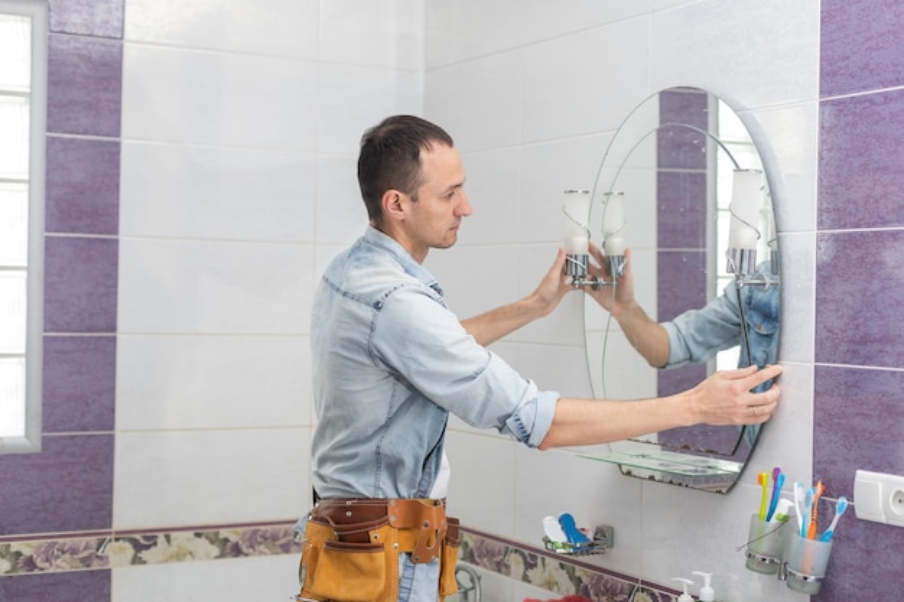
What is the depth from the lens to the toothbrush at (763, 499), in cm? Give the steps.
Edge pixels: (762, 471), (764, 521)
True span across the line of sight ~ 9.2 cm
Span in pixels = sqrt((764 - 762)**2 + (521 - 471)**2) = 50 px
Focal length ~ 1140 px
Distance = focal length * true span / span in pixels = 1140 * 9.2 / 50 = 209.8 cm
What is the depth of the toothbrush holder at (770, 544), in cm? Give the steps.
Edge pixels: (775, 519), (765, 574)
True span across the line of sight ~ 10.3 cm
Span in pixels = sqrt((775 - 765)**2 + (574 - 519)**2) = 56 px
Distance = focal length * true span / span in pixels = 1140 * 10.3 / 56 = 209.7 cm
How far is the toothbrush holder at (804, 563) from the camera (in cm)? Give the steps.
Edge pixels: (817, 539), (803, 594)
True span across the line of sight ~ 10.0 cm
Span in pixels = sqrt((817 - 803)**2 + (594 - 539)**2) = 57 px
Distance = focal length * true span / span in pixels = 1140 * 10.0 / 57 = 200.0 cm
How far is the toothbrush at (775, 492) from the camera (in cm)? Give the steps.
Edge pixels: (778, 467), (770, 521)
True span across the line of sight ~ 10.0 cm
Span in pixels = sqrt((778 - 770)**2 + (521 - 467)**2) = 55 px
Distance = focal length * true span / span in pixels = 1140 * 10.0 / 55 = 207.3 cm
